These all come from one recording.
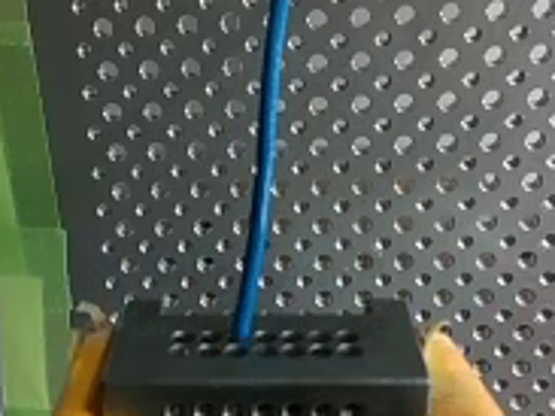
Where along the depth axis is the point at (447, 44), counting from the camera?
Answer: Close to 0.423 m.
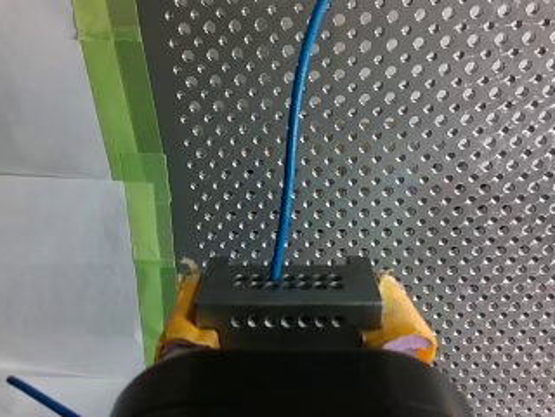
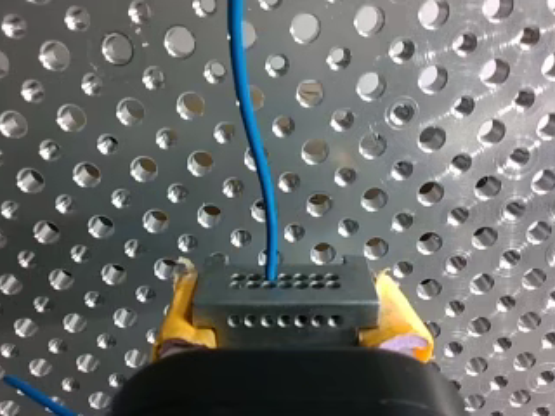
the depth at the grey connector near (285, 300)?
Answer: Its depth is about 0.114 m.
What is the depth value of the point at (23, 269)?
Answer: Approximately 0.198 m.
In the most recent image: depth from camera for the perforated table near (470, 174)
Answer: 0.187 m, roughly.
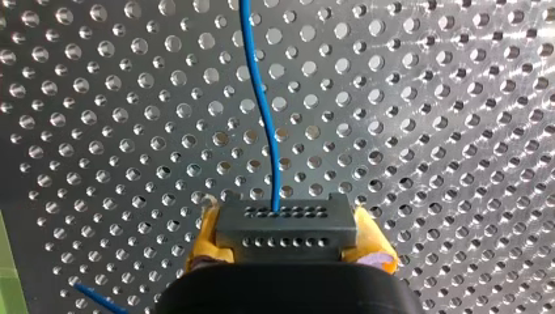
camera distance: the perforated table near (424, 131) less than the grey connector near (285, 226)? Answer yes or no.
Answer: No
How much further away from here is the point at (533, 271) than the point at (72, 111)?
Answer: Around 0.040 m deeper.
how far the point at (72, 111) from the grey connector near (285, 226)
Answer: Around 0.192 m, point to point.
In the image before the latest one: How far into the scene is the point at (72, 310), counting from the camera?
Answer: I'd estimate 0.206 m.
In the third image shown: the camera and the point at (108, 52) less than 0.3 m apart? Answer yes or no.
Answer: Yes
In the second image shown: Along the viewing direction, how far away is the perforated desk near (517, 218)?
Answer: Maybe 0.454 m.
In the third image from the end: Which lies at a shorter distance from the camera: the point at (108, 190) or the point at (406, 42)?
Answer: The point at (406, 42) is in front.
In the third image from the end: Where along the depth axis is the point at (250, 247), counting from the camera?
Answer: About 0.488 m from the camera.
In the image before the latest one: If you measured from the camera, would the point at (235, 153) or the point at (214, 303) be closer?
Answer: Closer: the point at (214, 303)
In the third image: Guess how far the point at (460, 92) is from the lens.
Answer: The depth is 0.175 m.
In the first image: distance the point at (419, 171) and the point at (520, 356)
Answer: 0.114 m or so.
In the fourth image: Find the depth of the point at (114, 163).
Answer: The depth is 0.261 m.
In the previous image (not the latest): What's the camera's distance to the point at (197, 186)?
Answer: The point at (197, 186) sits about 0.186 m away.
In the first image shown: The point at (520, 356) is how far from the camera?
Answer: I'd say 0.473 m.
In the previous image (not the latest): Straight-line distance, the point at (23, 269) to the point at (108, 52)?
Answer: 0.089 m or so.
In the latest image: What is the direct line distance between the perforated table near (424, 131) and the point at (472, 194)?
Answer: Around 0.058 m.
